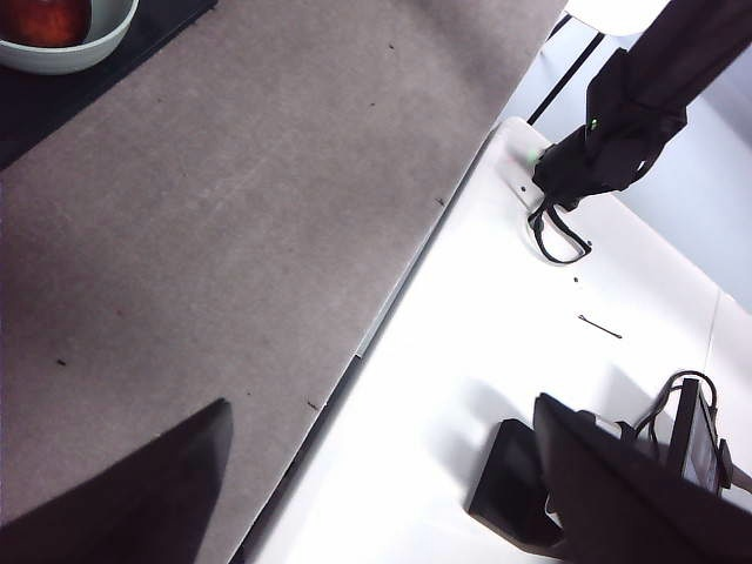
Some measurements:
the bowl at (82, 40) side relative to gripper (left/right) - Left
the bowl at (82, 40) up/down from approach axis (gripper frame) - 0.098 meters up
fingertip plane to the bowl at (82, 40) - 0.286 meters
